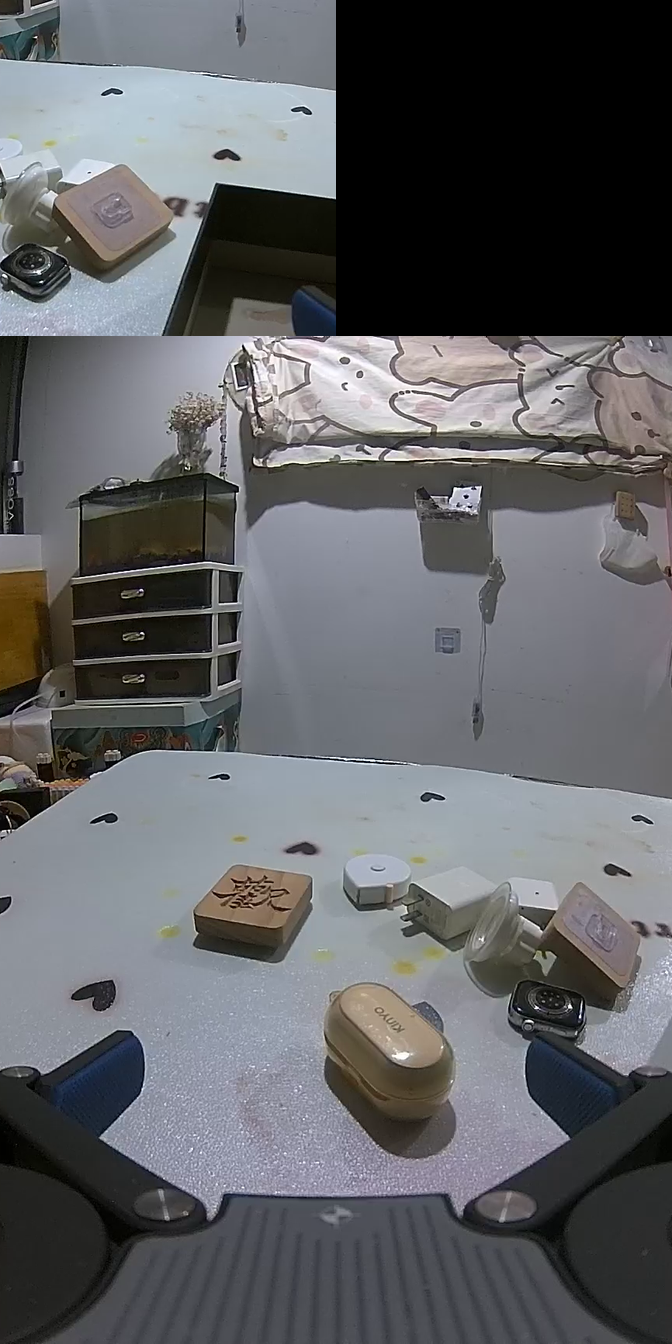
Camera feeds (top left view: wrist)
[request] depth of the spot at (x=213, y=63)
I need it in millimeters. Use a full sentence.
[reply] In camera coordinates, the spot at (x=213, y=63) has a depth of 1258 millimeters.
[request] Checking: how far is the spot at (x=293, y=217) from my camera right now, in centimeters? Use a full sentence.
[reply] The distance from the camera to the spot at (x=293, y=217) is 28.5 centimeters.
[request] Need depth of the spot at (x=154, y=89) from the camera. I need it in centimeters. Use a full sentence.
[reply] The camera sees the spot at (x=154, y=89) at a depth of 62.6 centimeters.
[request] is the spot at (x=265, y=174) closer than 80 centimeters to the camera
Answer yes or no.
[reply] Yes
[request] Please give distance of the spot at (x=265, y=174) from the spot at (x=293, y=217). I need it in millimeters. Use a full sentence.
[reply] The distance from the spot at (x=265, y=174) to the spot at (x=293, y=217) is 150 millimeters.
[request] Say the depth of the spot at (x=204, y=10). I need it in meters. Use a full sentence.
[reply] Along the camera's viewing axis, the spot at (x=204, y=10) is 1.202 meters out.
